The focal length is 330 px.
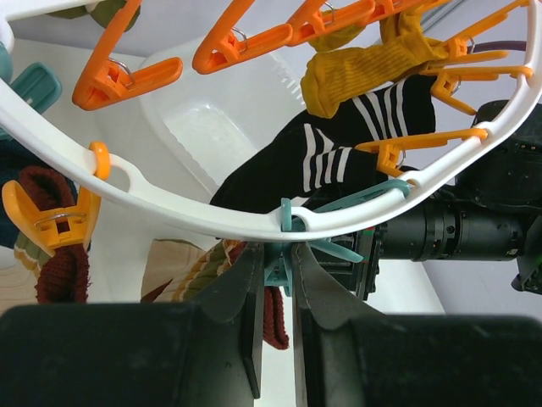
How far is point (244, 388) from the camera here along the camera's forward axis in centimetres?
7.5

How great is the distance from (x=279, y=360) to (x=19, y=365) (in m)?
0.497

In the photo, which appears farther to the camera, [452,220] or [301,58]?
[301,58]

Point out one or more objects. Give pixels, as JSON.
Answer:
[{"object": "black striped sock", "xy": [340, 145]}, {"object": "dark red sock", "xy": [272, 319]}, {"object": "teal clip", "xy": [343, 203]}, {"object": "mustard sock", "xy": [356, 73]}]

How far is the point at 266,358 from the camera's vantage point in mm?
467

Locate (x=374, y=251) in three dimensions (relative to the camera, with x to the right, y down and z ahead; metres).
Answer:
(0.068, 0.033, 0.227)

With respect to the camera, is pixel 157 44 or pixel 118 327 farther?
pixel 157 44

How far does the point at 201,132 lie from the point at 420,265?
2.056 feet

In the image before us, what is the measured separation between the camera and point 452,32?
723 millimetres

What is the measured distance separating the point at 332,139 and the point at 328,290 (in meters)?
0.159

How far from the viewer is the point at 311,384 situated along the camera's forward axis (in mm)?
64

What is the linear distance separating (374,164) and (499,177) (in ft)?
0.262

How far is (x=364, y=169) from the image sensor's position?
0.207 metres

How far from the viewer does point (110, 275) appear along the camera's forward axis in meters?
0.386

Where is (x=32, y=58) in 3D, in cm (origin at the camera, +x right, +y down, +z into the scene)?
(-31.7, -19.0, 42.7)

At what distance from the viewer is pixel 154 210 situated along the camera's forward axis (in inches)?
4.19

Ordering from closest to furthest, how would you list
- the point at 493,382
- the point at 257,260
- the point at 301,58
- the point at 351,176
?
the point at 493,382 < the point at 257,260 < the point at 351,176 < the point at 301,58

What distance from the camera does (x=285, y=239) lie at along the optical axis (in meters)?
0.124
